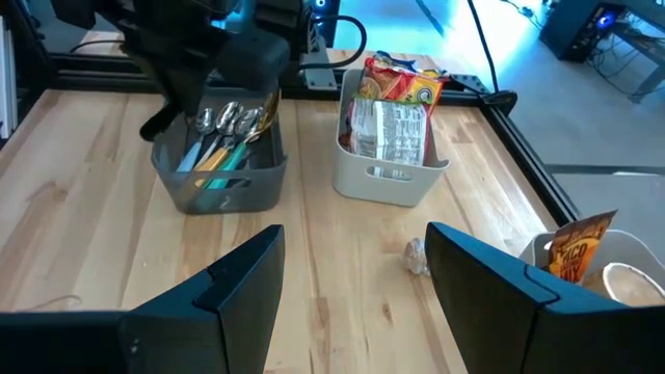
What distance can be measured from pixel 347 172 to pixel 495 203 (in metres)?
0.227

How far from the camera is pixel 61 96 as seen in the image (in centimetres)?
49.4

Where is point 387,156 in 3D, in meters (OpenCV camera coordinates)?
(0.068, -0.034, 0.406)

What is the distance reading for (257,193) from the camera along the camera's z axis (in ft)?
1.248

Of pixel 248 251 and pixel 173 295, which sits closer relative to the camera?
pixel 173 295

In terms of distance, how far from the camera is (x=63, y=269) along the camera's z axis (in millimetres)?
330

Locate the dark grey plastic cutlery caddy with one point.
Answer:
(221, 165)

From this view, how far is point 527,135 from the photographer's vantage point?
2098 millimetres

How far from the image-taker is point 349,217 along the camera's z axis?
0.425 metres

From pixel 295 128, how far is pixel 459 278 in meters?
0.454

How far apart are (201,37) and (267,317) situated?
0.257 metres

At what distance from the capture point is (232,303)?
65 mm

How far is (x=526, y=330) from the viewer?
0.219 feet

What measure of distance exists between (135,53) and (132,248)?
199 mm

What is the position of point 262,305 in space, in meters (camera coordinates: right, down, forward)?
(-0.017, 0.030, 0.083)

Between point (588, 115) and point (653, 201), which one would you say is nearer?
point (653, 201)

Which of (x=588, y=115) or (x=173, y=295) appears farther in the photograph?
(x=588, y=115)

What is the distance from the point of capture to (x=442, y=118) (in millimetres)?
596
